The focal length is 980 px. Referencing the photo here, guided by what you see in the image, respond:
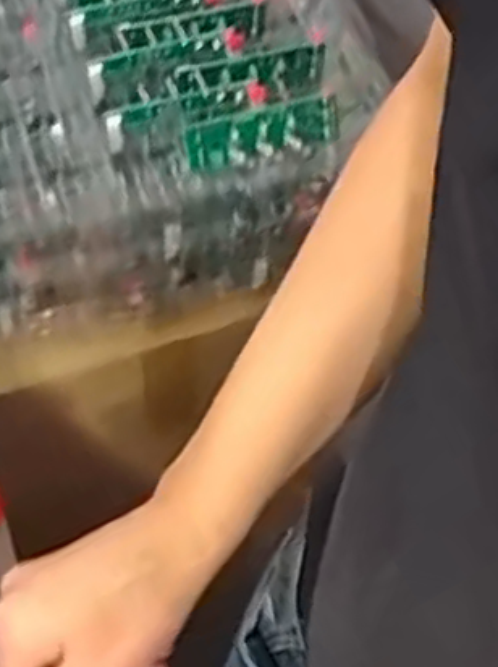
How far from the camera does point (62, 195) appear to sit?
614 mm

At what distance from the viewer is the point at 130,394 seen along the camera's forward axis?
73.5 centimetres

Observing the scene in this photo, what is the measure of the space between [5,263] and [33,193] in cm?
4.8

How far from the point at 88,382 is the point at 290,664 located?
0.259 meters

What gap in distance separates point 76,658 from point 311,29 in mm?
465

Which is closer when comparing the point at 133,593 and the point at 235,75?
the point at 133,593

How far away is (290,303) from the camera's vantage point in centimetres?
46.8

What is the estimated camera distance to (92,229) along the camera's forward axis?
60.8 centimetres

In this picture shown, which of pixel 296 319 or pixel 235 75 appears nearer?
pixel 296 319

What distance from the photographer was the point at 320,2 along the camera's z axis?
27.92 inches

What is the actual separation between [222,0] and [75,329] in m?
0.238

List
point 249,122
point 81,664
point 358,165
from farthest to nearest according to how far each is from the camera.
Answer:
point 249,122 → point 358,165 → point 81,664

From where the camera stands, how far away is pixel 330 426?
0.467 m

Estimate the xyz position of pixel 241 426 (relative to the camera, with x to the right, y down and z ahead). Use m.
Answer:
(-0.004, 0.043, 0.448)

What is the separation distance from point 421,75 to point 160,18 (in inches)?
10.17

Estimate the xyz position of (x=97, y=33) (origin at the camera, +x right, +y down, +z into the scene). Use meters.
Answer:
(-0.099, -0.194, 0.653)

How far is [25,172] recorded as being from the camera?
622 millimetres

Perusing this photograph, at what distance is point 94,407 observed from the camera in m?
0.730

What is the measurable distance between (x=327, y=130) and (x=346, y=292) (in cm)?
21.6

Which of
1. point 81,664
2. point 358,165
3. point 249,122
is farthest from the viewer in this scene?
point 249,122

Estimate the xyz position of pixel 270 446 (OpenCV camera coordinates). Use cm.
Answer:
(1.0, 5.2, 44.4)

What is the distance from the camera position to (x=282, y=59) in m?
0.649

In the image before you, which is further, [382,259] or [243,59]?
[243,59]
